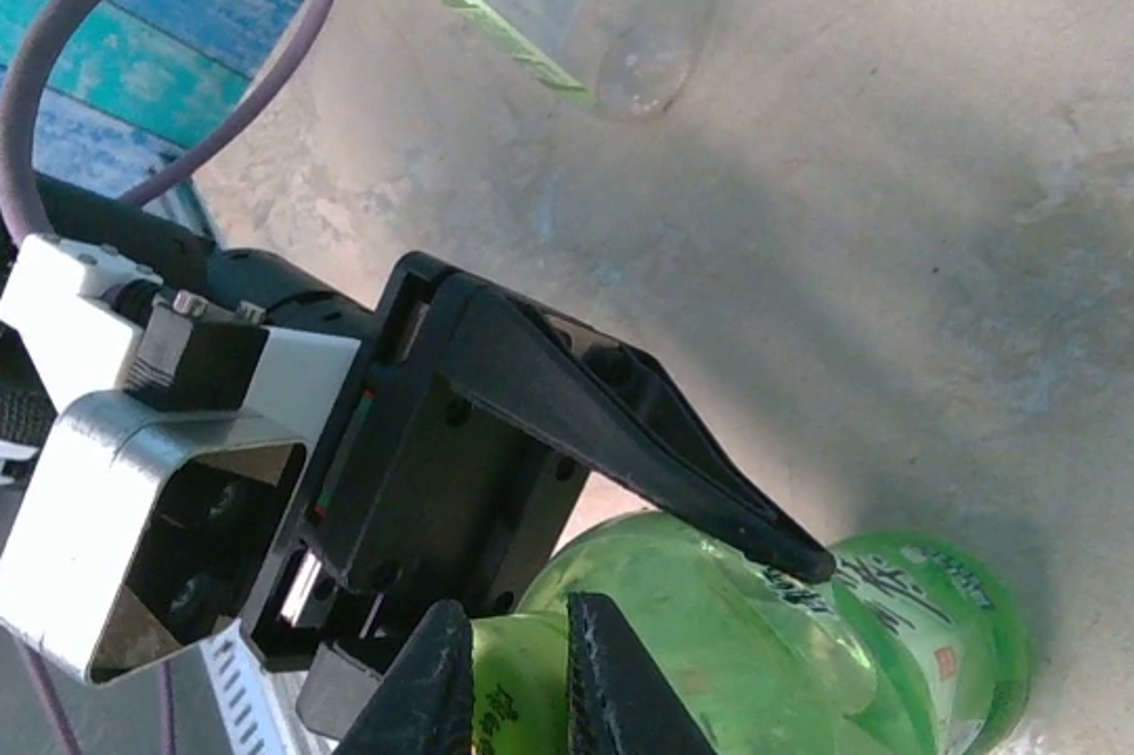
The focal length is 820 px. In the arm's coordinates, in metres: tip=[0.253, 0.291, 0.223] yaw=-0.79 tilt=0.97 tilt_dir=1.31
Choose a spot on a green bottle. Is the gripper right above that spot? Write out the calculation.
Green bottle: pixel (841, 693)
Where the gripper would land: (530, 642)
Offset right in the picture: about 0.020 m
Offset up in the picture: about -0.008 m
Picture right, in the arm's axes = (cos(yaw), sin(yaw)) = (cos(-0.79), sin(-0.79)) = (0.704, -0.710)
Picture up, in the arm's axes = (-sin(yaw), cos(yaw)) = (0.710, 0.704)
Move = offset right * picture right + offset up * picture up = 0.020 * (0.704, -0.710) + (-0.008) * (0.710, 0.704) = (0.008, -0.020) m
New position = tip + move = (0.253, 0.291) + (0.008, -0.020) = (0.261, 0.271) m
Distance to move = sqrt(0.008^2 + (-0.020)^2) = 0.022 m
Lined up (within 0.02 m)? 0.022 >= 0.02, so no
